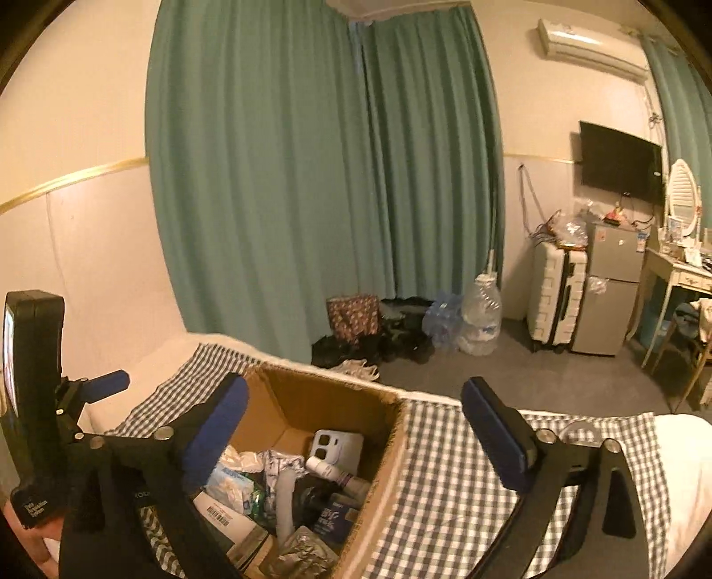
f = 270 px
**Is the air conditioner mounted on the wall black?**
No, the air conditioner on the wall is white.

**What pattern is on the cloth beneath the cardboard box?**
Black and white checks

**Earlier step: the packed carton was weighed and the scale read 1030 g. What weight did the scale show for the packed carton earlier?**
The scale showed 1030 g for the packed carton.

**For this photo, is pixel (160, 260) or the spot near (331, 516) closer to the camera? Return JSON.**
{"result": "spot near (331, 516)"}

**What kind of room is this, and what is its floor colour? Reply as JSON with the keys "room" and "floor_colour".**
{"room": "bedroom", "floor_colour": "grey"}

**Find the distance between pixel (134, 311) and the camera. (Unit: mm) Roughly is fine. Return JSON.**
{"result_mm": 531}

